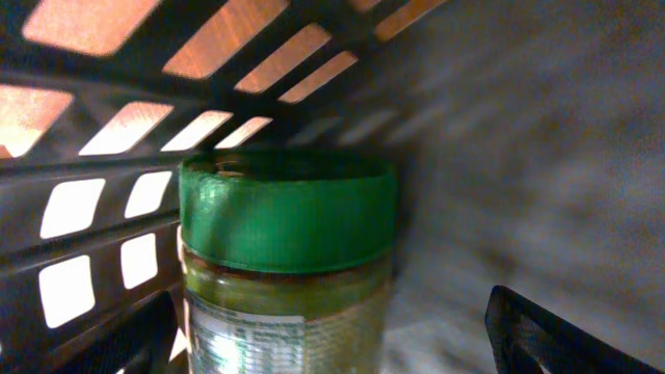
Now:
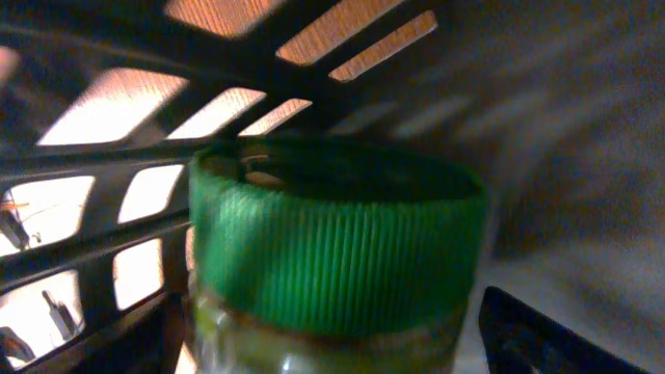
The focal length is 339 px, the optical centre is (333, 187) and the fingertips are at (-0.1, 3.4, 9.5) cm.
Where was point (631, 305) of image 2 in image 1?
[527, 263]
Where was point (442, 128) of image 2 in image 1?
[376, 135]
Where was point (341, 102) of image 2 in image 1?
[294, 119]
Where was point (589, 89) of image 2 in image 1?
[479, 99]
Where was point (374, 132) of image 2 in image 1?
[326, 141]
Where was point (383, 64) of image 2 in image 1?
[323, 88]
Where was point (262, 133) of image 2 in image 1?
[234, 146]
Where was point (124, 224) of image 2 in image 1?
[127, 220]
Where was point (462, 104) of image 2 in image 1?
[389, 115]
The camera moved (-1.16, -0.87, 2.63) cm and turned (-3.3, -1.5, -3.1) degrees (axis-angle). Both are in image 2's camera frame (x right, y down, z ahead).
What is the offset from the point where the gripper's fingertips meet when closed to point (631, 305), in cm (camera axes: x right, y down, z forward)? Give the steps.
Match in image 1: (527, 263)
Lens distortion: small
With the camera's turn undone = (527, 263) rotated by (3.3, 1.5, 3.1) degrees = (533, 254)
Shift in x = 533 - 631 = -98 px
Pixels from centre = 533 - 333 = 200 px
Depth = (focal length · move right - pixels from centre · move ahead) / shift = (339 · (-1.16) - 200 · 2.63) / (-98) = (-393.24 - 526) / (-98) = -919.24 / (-98) = 9.4 cm
Right of the camera ≈ 8.4 cm
Down from the camera ≈ 3.3 cm
From the fingertips = (right, down, depth) - fingertips = (8.4, 3.3, 9.4) - (-0.1, 3.4, 9.5) = (8.5, -0.1, -0.1) cm
Is that point where the fingertips would close? no
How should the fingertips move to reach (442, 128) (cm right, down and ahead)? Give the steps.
Match in image 1: (376, 135)
Lens distortion: small
With the camera's turn undone = (376, 135) rotated by (3.3, 1.5, 3.1) degrees = (389, 117)
Shift in x = 389 - 442 = -53 px
Pixels from centre = 389 - 333 = 56 px
Depth = (focal length · move right - pixels from centre · move ahead) / shift = (339 · (-1.16) - 56 · 2.63) / (-53) = (-393.24 - 147.28) / (-53) = -540.52 / (-53) = 10.2 cm
Right of the camera = (x - centre x) · depth / focal length = (442 - 333) · 10.2 / 339 = 3.3 cm
Down from the camera = (y - centre y) · depth / focal length = (128 - 187) · 10.2 / 339 = -1.8 cm
From the fingertips = (right, down, depth) - fingertips = (3.3, -1.8, 10.2) - (-0.1, 3.4, 9.5) = (3.4, -5.2, 0.7) cm
Is that point where the fingertips would close? no
